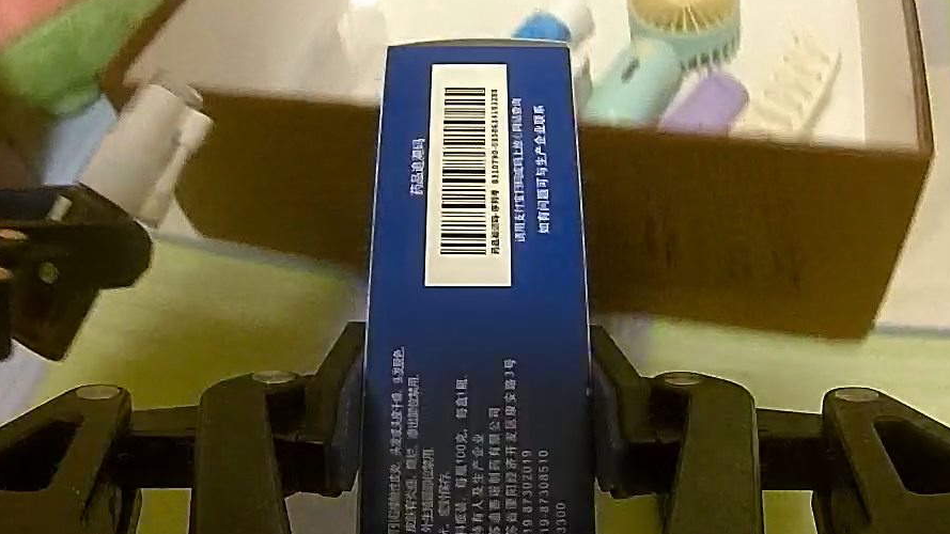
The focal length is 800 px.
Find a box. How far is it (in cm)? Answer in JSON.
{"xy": [473, 471], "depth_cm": 11.2}
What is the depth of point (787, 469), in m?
0.085
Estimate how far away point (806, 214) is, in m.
0.257
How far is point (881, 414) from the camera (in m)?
0.079
